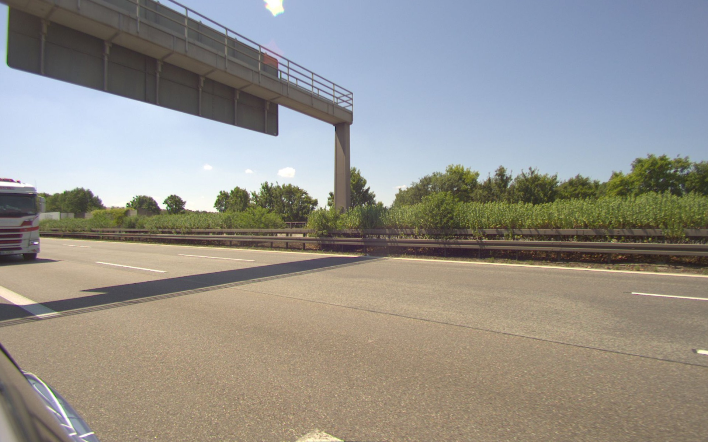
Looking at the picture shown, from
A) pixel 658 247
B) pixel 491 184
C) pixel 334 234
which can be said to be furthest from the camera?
pixel 491 184

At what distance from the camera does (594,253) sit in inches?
484

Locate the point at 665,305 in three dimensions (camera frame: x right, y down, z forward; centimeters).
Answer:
(531, 139, 616)

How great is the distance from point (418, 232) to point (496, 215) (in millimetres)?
3142

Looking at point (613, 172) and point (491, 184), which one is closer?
point (613, 172)

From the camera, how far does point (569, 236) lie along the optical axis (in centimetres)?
1230

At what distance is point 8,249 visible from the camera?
1736 centimetres

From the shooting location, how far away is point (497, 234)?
43.9 feet

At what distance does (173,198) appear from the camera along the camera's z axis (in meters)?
79.2

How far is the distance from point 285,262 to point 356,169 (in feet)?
107

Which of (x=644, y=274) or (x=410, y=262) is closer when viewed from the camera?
(x=644, y=274)

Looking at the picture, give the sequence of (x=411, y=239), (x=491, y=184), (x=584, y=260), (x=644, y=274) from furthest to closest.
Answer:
(x=491, y=184) → (x=411, y=239) → (x=584, y=260) → (x=644, y=274)

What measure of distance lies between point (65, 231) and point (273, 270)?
4298cm

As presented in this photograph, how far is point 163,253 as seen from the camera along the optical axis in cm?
1994

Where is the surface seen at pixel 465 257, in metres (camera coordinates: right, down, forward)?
(4.51, 1.41, 14.15)

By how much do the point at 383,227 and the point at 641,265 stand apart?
9187mm

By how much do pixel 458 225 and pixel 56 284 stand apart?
1294cm

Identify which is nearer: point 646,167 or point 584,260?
point 584,260

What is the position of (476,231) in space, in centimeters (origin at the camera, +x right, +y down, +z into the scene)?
(473, 44, 1361)

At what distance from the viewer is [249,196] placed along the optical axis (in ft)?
206

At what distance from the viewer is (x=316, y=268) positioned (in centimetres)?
1210

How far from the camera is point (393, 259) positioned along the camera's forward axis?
1460 cm

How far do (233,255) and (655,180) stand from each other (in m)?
30.1
